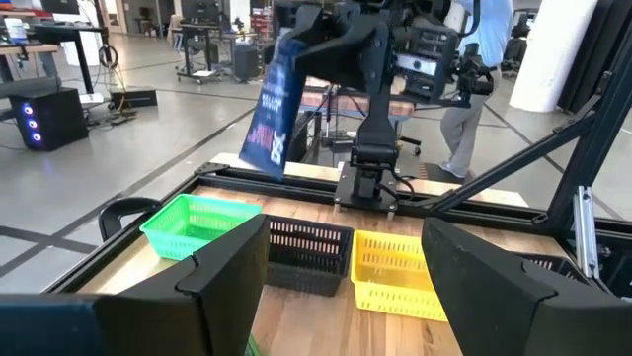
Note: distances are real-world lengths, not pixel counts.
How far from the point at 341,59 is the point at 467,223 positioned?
51.0 centimetres

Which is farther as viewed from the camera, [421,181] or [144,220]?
[421,181]

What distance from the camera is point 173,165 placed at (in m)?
2.896

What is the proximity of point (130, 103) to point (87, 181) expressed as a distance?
2152 mm

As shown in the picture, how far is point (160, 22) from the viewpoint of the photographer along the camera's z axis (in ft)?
16.941

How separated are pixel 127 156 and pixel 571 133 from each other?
10.935ft

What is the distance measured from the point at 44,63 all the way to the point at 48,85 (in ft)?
0.971

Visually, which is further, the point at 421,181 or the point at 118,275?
the point at 421,181

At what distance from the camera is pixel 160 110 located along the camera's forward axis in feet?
14.329

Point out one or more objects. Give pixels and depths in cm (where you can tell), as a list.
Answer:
- blue-purple tube (272,113): 24.4 cm
- person (503,44)

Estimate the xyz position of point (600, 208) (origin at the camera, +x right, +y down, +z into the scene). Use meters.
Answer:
(2.149, 0.208, 2.408)

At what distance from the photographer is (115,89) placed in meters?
4.382

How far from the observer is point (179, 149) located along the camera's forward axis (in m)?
3.204

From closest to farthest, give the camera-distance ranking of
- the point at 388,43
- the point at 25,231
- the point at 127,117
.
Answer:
the point at 388,43 < the point at 25,231 < the point at 127,117

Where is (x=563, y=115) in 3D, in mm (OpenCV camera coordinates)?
(3622, -967, 4679)

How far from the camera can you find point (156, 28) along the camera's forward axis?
5248 millimetres

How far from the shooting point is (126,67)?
204.37 inches

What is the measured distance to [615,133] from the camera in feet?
1.712
